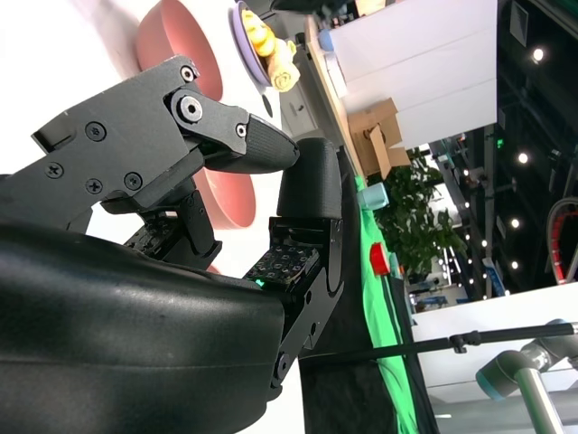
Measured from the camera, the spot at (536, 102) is 3.300 m away.
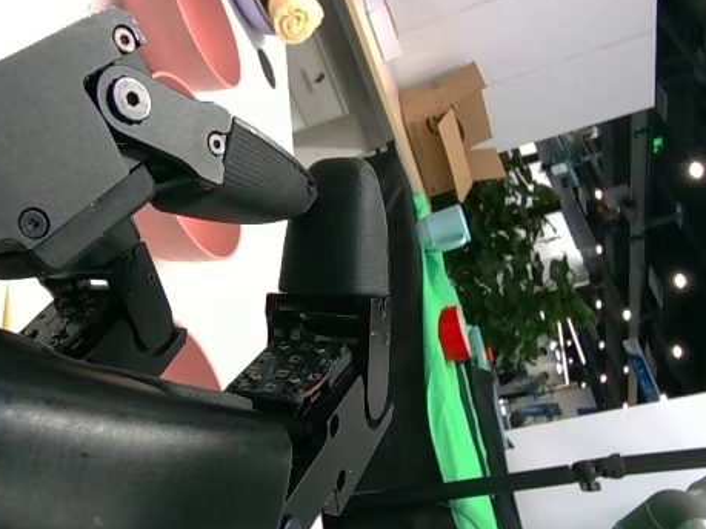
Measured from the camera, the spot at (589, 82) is 2.308 m away.
